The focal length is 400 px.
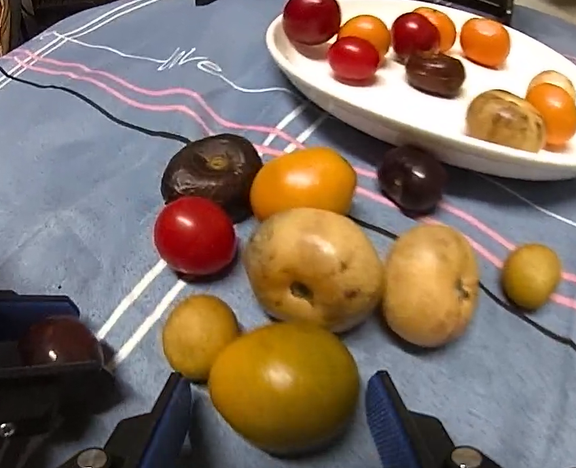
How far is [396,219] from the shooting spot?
17.6 cm

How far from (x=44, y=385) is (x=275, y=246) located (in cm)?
8.1

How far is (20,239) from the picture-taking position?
0.553ft

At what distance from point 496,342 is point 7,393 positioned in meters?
0.164

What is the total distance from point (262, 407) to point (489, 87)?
27.8 cm

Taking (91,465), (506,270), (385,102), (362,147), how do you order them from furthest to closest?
1. (385,102)
2. (362,147)
3. (506,270)
4. (91,465)

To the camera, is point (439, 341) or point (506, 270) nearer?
point (439, 341)

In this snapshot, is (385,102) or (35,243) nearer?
(35,243)

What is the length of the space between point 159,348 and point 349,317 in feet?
0.228

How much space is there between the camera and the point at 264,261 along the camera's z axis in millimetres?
125

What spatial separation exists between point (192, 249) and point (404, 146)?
10.5 centimetres

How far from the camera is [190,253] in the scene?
0.471 ft

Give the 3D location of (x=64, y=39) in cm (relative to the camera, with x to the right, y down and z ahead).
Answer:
(-23.2, -21.3, 34.3)

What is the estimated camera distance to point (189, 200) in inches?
5.91

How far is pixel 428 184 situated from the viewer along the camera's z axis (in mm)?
167

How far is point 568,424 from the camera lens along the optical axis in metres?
0.108

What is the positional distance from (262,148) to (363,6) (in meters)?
0.211

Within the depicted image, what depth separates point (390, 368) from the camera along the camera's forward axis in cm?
13.1

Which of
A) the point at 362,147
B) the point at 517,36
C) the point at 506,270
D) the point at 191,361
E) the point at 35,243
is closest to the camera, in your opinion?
the point at 191,361

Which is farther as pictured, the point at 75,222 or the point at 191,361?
the point at 75,222

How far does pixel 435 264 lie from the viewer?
4.78 inches

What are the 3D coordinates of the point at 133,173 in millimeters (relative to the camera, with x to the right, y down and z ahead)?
(-81, -33, 201)

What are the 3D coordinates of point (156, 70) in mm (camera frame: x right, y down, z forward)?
(-99, -128, 282)
